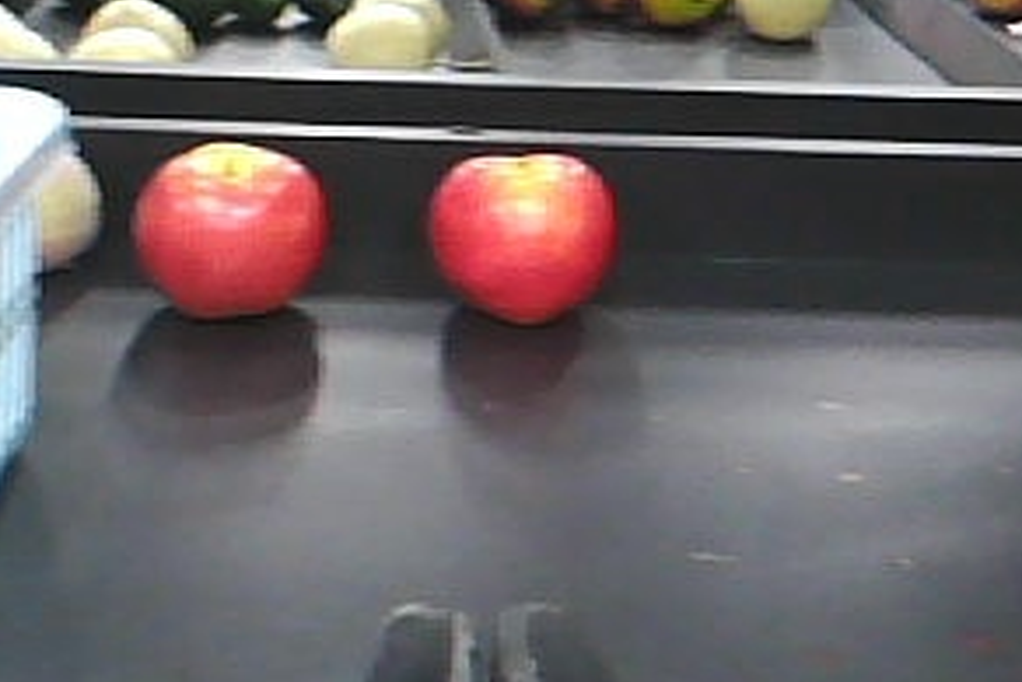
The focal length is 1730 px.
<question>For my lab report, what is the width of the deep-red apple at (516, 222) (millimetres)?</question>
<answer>Approx. 97 millimetres</answer>
